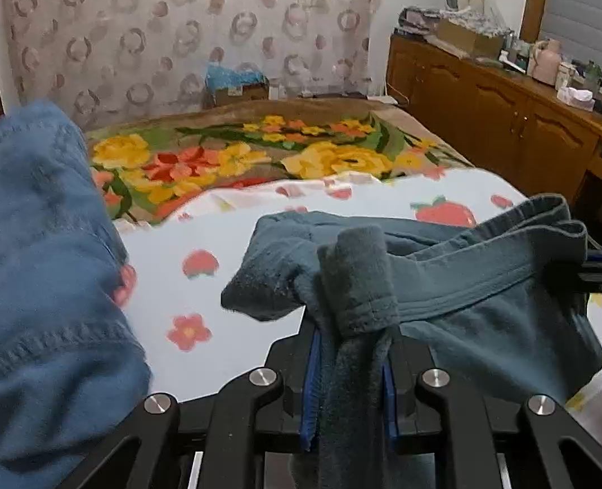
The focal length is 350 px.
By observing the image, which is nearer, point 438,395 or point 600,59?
point 438,395

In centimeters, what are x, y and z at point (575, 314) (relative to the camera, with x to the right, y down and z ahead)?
(16.5, 4.6, 16.0)

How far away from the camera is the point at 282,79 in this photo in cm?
190.1

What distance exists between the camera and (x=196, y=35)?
1.587 metres

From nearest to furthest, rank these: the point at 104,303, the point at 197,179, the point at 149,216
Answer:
1. the point at 104,303
2. the point at 149,216
3. the point at 197,179

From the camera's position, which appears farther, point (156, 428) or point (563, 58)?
point (563, 58)

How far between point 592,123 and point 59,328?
1496 mm

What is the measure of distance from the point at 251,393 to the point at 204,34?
6.543 ft

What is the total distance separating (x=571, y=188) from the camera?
1064mm

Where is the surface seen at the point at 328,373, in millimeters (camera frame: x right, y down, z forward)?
(8, 40, 101)

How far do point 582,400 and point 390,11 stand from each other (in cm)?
227.8

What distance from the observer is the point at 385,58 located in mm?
2033

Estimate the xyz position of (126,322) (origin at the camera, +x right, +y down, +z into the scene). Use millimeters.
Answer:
(-100, 44, 176)

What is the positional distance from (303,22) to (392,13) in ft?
1.968

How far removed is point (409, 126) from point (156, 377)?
1290 millimetres

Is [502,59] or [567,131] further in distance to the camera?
[502,59]

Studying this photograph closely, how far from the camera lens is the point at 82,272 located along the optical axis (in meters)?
0.156

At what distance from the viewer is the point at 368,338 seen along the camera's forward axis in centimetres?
9.6

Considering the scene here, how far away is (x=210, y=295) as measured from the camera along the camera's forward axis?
28.0 centimetres

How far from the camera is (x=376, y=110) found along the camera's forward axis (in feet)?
4.517

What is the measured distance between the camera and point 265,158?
40.03 inches

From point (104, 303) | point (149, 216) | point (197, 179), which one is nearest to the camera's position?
point (104, 303)

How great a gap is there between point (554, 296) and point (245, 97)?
177.1 cm
